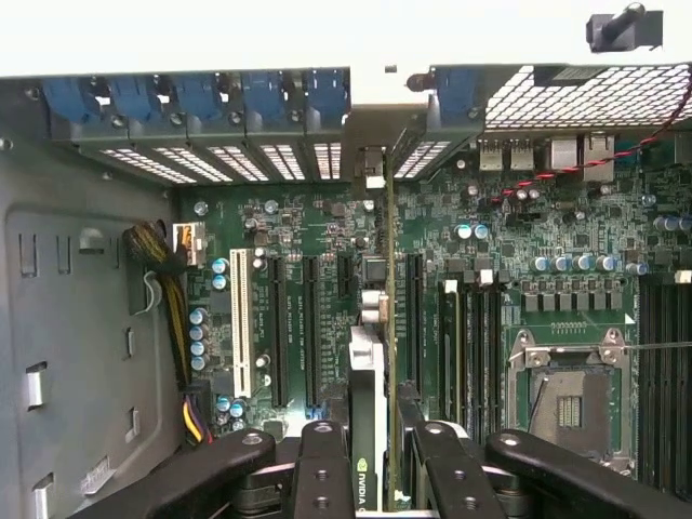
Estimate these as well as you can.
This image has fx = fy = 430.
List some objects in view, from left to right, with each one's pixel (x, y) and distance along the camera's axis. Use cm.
1. blue plastic clip: [72, 98], 13.0 cm
2. blue plastic clip: [135, 97], 13.1 cm
3. blue silver capacitor: [197, 348], 24.7 cm
4. blue silver capacitor: [198, 316], 24.7 cm
5. blue plastic clip: [198, 95], 13.1 cm
6. blue silver capacitor: [199, 362], 24.8 cm
7. blue silver capacitor: [220, 282], 24.7 cm
8. blue silver capacitor: [221, 265], 24.6 cm
9. blue silver capacitor: [223, 402], 25.0 cm
10. blue silver capacitor: [237, 410], 25.0 cm
11. white pci slot: [239, 260], 24.1 cm
12. black ram slot: [277, 294], 25.2 cm
13. black pcie slot: [310, 264], 24.7 cm
14. black pcie slot: [414, 279], 25.2 cm
15. blue silver capacitor: [480, 230], 24.9 cm
16. black ram slot: [495, 295], 25.1 cm
17. green computer motherboard: [537, 314], 25.7 cm
18. blue silver capacitor: [540, 264], 24.9 cm
19. blue silver capacitor: [604, 263], 24.9 cm
20. blue silver capacitor: [633, 268], 25.3 cm

